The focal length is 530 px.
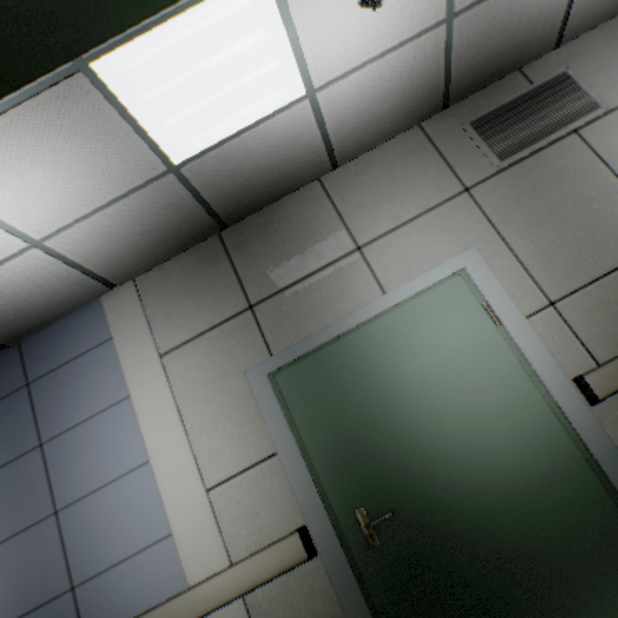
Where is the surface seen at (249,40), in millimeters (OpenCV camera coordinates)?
(-316, -1425, 2651)

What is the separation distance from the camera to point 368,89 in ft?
11.3

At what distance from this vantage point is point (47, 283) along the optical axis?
3.80m

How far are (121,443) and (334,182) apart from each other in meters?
2.49

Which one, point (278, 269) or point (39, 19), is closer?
point (39, 19)

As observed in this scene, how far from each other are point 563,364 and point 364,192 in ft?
5.94

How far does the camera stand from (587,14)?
379 centimetres

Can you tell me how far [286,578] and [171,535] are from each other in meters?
0.81

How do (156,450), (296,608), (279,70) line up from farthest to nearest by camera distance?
1. (156,450)
2. (296,608)
3. (279,70)

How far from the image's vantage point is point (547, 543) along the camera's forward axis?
3297 millimetres

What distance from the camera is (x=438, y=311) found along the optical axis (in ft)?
12.3

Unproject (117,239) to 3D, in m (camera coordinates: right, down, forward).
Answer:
(-1.35, -0.50, 3.71)

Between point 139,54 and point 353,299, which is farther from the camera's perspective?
point 353,299

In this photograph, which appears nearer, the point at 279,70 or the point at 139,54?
the point at 139,54

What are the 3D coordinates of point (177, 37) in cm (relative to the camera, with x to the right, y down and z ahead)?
(-65, -133, 244)

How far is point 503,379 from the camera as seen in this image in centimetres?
355

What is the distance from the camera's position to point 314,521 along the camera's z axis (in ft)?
11.7

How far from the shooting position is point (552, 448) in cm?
340

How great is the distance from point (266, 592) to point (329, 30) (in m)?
3.37

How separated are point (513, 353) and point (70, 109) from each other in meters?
3.01

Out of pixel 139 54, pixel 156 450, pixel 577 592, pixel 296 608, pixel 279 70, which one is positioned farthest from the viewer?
pixel 156 450

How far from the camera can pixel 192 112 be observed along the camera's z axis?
116 inches

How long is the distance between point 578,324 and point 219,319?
2474mm
